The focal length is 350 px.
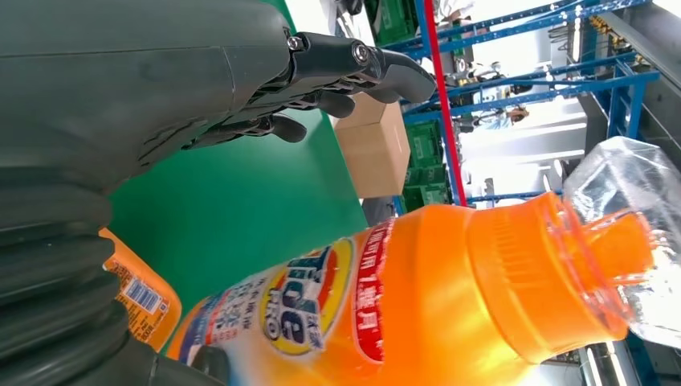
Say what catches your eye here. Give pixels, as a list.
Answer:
- bottle [418,305]

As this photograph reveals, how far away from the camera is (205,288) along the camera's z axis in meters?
0.408
